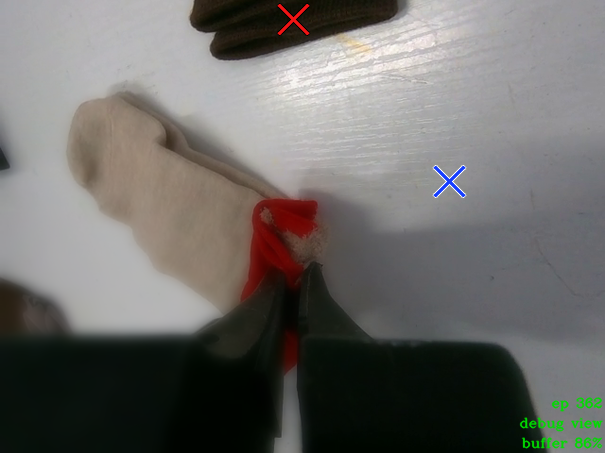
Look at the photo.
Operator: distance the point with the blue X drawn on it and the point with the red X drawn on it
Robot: Just about 0.073 m.
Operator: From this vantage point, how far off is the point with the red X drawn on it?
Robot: That's 0.118 m.
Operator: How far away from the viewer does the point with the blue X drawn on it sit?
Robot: Roughly 0.123 m.
